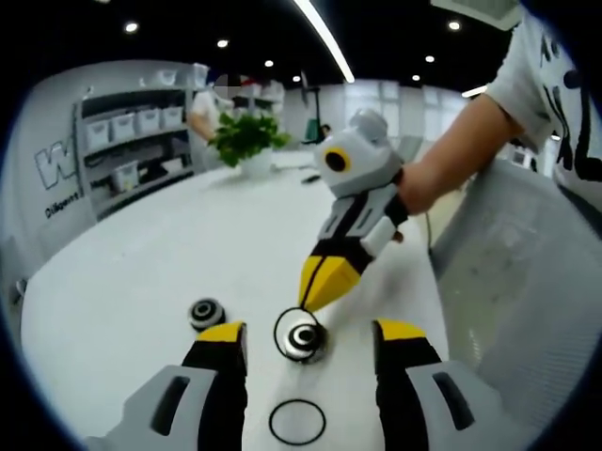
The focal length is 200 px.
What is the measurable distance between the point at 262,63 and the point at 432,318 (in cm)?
511.7

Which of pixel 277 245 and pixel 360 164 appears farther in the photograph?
pixel 277 245

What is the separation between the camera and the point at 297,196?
556 mm

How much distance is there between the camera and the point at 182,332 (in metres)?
0.172

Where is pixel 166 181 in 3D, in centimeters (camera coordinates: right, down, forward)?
(-179.3, -63.7, 204.4)

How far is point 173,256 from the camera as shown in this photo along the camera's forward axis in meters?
0.308

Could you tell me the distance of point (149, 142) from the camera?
1.768 m

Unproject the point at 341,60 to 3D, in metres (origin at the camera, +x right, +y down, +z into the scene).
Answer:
(0.684, -3.405, 2.859)

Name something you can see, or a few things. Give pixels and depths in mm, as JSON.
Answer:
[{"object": "metal wheel", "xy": [301, 339], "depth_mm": 155}, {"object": "white desk", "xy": [141, 272], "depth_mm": 260}]

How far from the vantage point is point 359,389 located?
0.404 feet

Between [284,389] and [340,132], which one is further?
[340,132]

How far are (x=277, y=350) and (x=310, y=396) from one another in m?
0.056

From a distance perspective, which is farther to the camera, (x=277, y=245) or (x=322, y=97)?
(x=322, y=97)

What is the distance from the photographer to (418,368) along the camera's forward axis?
0.054 meters

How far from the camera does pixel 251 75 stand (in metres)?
3.172

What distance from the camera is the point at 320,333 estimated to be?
160 millimetres

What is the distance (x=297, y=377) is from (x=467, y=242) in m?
0.284

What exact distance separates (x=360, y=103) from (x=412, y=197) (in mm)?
5202
